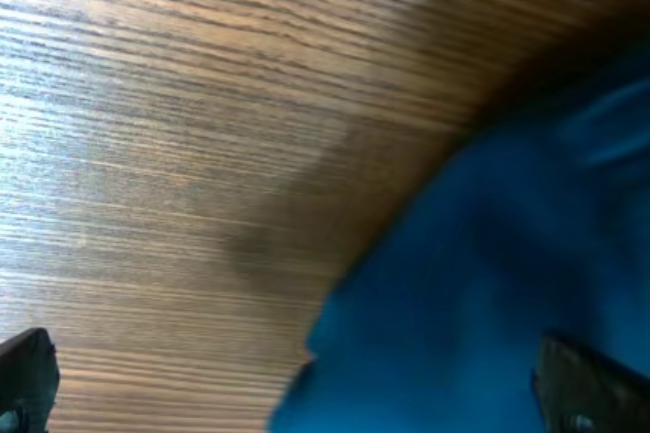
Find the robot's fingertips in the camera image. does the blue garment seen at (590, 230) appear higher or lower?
Higher
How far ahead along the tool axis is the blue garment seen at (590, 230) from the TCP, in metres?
About 0.053 metres
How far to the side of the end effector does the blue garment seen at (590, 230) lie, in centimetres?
Right by 8.7 centimetres
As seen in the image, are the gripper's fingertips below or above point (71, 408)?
Above
